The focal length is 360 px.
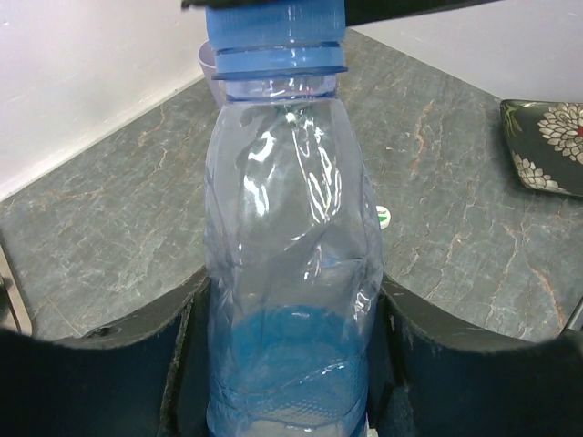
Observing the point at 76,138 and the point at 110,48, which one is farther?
the point at 76,138

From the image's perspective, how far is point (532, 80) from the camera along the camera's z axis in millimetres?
620

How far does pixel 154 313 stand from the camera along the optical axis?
87 mm

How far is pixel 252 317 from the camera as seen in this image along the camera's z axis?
80mm

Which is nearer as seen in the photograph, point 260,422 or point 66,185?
point 260,422

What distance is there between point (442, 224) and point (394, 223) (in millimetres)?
66

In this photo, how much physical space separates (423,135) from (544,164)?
0.601 ft

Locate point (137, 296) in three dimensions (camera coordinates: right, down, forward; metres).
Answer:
(-0.206, 0.099, 0.458)

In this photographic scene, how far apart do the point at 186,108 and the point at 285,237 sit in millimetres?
639

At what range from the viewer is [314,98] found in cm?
8.0

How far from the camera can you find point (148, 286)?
1.528ft

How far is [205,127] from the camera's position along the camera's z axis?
0.620 m

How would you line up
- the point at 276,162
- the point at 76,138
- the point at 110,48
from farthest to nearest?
1. the point at 76,138
2. the point at 110,48
3. the point at 276,162

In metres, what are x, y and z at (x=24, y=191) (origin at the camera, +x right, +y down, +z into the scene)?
(-0.433, -0.045, 0.560)

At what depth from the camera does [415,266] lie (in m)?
0.466

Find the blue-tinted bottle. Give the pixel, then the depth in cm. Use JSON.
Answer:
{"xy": [291, 256], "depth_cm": 7.9}

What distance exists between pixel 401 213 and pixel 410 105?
0.235m

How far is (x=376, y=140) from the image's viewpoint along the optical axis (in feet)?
1.929
